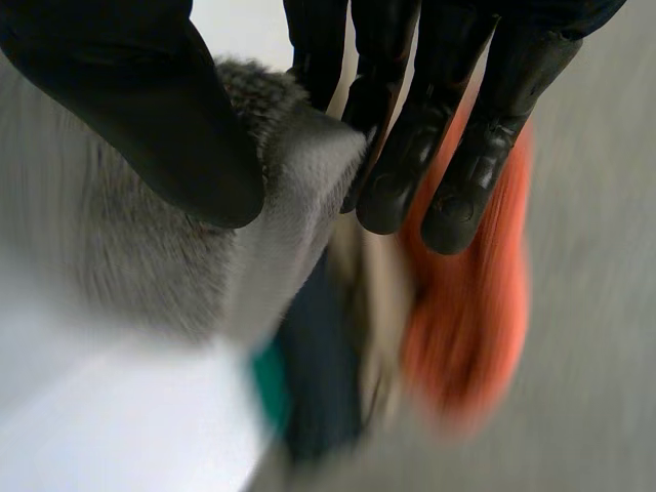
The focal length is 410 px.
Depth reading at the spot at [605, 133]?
20.7 in, roughly.
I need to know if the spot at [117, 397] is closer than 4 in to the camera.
No
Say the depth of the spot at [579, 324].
About 25.0 in.
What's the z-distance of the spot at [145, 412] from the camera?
8.2 in or so.
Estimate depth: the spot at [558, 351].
It's about 26.1 in away.
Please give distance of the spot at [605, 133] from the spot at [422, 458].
My estimate is 28.4 in.
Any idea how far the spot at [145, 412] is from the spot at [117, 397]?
Approximately 0.7 in.
